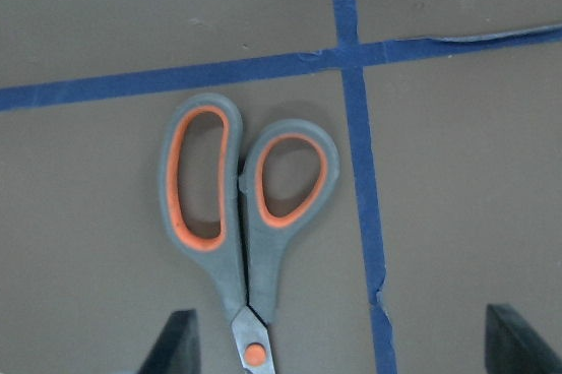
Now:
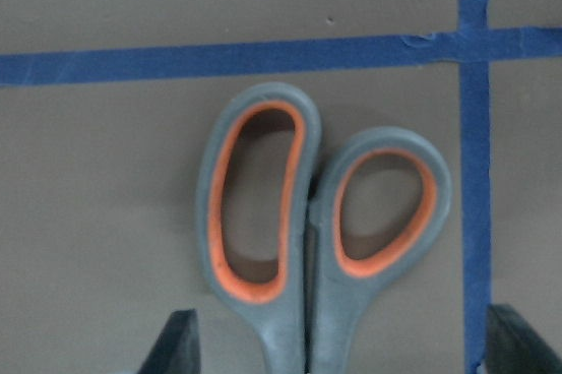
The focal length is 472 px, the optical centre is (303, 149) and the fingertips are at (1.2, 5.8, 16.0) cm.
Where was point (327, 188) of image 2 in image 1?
[249, 166]
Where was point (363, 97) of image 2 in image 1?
[271, 99]
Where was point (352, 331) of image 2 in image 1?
[277, 267]
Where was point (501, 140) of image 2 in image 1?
[377, 123]
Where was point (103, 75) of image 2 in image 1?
[87, 96]
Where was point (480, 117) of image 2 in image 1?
[360, 107]
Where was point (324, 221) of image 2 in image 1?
[249, 189]
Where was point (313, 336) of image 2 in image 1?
[249, 273]
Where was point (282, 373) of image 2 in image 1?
[229, 302]
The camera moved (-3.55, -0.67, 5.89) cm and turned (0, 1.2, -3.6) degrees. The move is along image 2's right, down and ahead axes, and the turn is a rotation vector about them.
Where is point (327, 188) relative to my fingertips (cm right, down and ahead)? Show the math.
In image 1: (249, 166)
Lens distortion: small
Corrected for the turn = (249, 166) rotated by (0, -1.2, 3.6) degrees = (238, 162)
Parallax in x = 238 - 327 = -89 px
Pixels from centre = 238 - 303 = -65 px
Depth = (focal length × move right - pixels from centre × move ahead) / parallax = (472 × (-3.55) - (-65) × 5.89) / (-89) = (-1675.6 - (-382.85)) / (-89) = -1292.75 / (-89) = 14.5 cm
Right of the camera = (x - centre x) × depth / focal length = (327 - 303) × 14.5 / 472 = 0.7 cm
Down from the camera = (y - centre y) × depth / focal length = (188 - 149) × 14.5 / 472 = 1.2 cm
From the fingertips = (right, down, depth) - fingertips = (0.7, 1.2, 14.5) - (1.2, 5.8, 16.0) = (-0.5, -4.6, -1.5) cm
Is that point where the fingertips would close? no
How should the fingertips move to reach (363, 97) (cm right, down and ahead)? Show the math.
In image 1: (271, 99)
Lens distortion: small
Corrected for the turn = (271, 99) rotated by (0, -1.2, 3.6) degrees = (264, 97)
Parallax in x = 264 - 363 = -99 px
Pixels from centre = 264 - 303 = -39 px
Depth = (focal length × move right - pixels from centre × move ahead) / parallax = (472 × (-3.55) - (-39) × 5.89) / (-99) = (-1675.6 - (-229.71)) / (-99) = -1445.89 / (-99) = 14.6 cm
Right of the camera = (x - centre x) × depth / focal length = (363 - 303) × 14.6 / 472 = 1.9 cm
Down from the camera = (y - centre y) × depth / focal length = (97 - 149) × 14.6 / 472 = -1.6 cm
From the fingertips = (right, down, depth) - fingertips = (1.9, -1.6, 14.6) - (1.2, 5.8, 16.0) = (0.7, -7.4, -1.4) cm
Is that point where the fingertips would close? no
